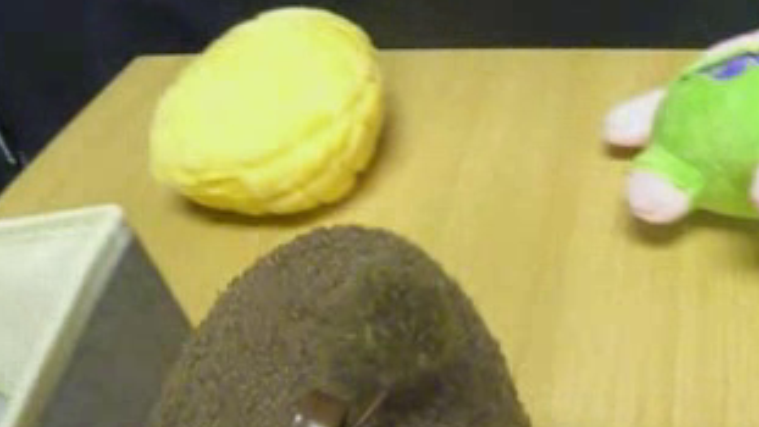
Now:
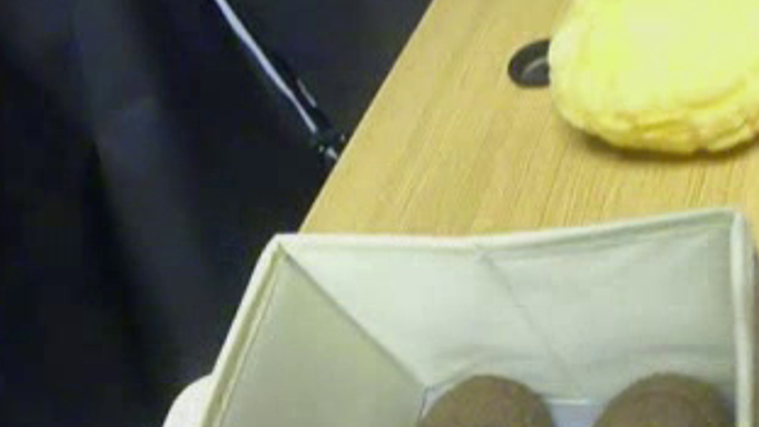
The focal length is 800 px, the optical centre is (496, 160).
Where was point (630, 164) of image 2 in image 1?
[216, 224]
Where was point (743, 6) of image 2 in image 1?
[309, 79]
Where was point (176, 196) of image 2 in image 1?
out of view
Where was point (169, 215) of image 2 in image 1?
out of view
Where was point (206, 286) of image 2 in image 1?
out of view
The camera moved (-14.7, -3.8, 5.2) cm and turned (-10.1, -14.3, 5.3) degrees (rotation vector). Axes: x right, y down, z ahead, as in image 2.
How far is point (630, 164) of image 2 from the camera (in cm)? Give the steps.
Match in image 1: (216, 224)
Lens distortion: too large to triangulate
Estimated depth ≈ 50.0 cm
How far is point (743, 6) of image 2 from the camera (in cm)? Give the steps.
Match in image 1: (309, 79)
Lens distortion: too large to triangulate
Estimated depth ≈ 42.7 cm
